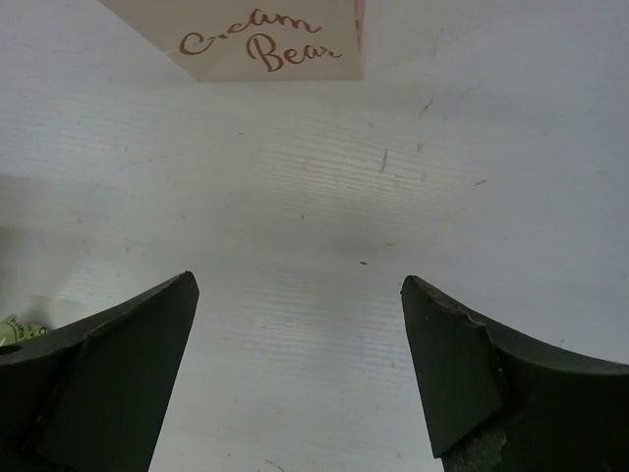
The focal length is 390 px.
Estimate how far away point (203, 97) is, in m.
0.257
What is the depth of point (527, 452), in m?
0.067
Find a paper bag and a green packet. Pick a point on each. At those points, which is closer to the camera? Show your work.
Paper bag: pixel (221, 39), depth ≈ 18.9 cm
Green packet: pixel (14, 331), depth ≈ 26.9 cm
Compare the depths: 18.9 < 26.9
Closer to the camera: paper bag
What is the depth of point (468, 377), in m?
0.088
